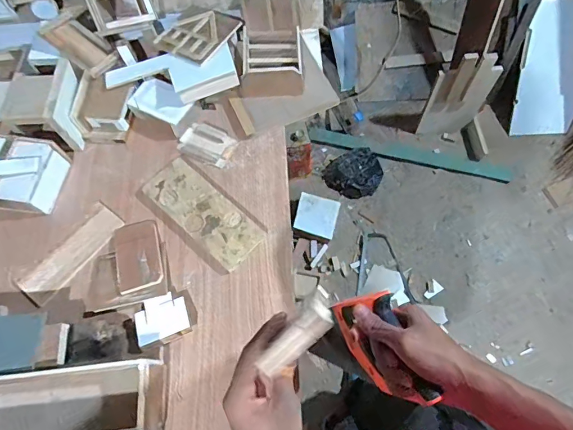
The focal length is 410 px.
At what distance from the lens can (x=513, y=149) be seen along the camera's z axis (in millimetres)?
1650

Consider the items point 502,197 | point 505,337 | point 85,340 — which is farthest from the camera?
point 502,197

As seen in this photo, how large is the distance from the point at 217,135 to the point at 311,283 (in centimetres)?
72.9

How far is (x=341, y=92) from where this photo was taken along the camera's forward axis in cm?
183.6

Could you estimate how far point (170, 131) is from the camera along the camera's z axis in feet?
2.80

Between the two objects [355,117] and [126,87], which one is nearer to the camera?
[126,87]

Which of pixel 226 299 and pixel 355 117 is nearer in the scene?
pixel 226 299

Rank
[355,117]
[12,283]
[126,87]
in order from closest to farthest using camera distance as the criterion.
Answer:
[12,283], [126,87], [355,117]

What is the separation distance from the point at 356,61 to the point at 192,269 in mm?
1372

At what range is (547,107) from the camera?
1648mm

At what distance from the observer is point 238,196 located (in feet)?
2.59

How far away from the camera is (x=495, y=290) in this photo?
1.41 metres

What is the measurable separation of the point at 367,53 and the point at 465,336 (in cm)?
120.5

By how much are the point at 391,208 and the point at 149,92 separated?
1.03m

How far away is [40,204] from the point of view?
78.4 cm

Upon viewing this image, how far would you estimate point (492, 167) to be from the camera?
5.324 ft

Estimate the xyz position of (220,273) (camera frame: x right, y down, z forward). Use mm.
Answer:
(-113, 103, 727)

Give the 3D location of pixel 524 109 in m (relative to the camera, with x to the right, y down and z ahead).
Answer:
(1.017, -0.450, 1.670)

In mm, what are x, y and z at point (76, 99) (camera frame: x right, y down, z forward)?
(-400, -221, 820)

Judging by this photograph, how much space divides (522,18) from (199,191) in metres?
1.52

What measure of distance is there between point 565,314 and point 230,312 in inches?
49.74

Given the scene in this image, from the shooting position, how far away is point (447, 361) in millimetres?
369

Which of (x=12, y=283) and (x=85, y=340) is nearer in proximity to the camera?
(x=85, y=340)
